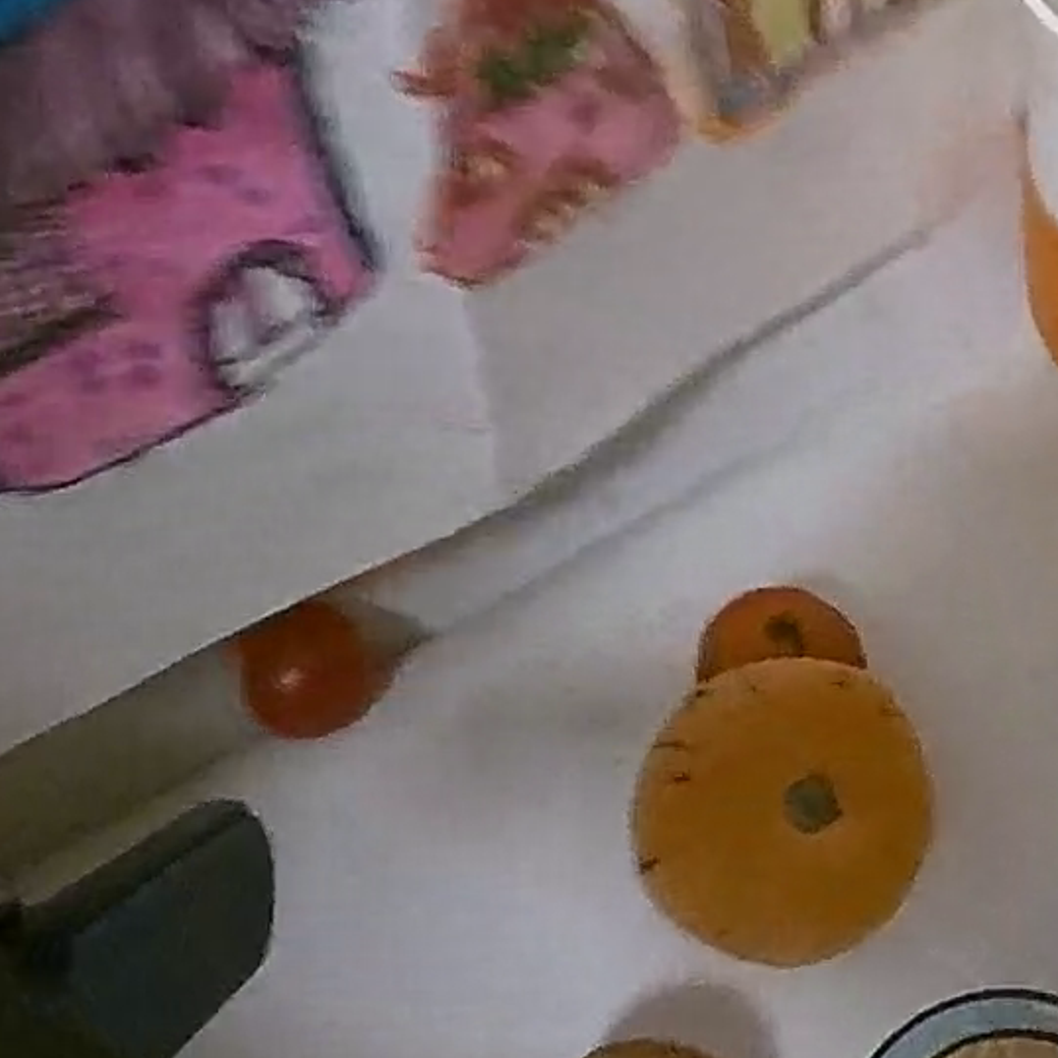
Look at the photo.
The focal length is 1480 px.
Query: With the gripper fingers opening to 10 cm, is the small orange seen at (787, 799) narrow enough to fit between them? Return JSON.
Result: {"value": true}
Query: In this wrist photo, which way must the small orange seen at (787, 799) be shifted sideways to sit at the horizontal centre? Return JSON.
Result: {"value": "left"}
